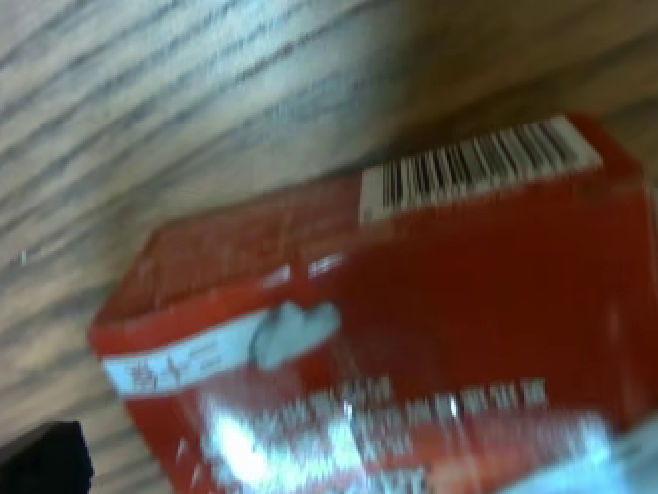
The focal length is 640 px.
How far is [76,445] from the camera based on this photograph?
0.098 meters

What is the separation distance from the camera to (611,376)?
79 mm

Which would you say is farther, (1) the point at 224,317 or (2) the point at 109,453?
(2) the point at 109,453

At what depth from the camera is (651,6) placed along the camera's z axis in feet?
0.288

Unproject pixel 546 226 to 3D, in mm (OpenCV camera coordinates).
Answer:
(25, -2, 72)

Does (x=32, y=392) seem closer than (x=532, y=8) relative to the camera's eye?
No

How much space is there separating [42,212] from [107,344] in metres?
0.039

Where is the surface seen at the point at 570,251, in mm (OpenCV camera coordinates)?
(28, 1, 73)

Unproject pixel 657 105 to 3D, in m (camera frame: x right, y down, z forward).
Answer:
(0.050, -0.022, 0.093)

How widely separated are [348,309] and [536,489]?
3.8 centimetres

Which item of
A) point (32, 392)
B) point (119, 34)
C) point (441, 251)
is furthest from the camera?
point (32, 392)

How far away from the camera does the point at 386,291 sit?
0.256 ft

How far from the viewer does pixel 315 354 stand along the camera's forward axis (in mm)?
82

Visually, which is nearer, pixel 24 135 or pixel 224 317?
pixel 224 317

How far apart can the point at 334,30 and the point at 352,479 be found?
0.210 feet

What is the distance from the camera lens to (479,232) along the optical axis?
74mm

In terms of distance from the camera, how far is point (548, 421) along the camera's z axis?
83 mm

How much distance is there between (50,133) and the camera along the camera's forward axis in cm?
10.4

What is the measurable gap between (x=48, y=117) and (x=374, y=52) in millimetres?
52

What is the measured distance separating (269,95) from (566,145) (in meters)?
0.045

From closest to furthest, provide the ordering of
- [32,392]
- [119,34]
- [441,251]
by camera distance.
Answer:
[441,251]
[119,34]
[32,392]

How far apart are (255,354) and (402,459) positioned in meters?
0.025

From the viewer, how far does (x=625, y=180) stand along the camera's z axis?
0.070 meters
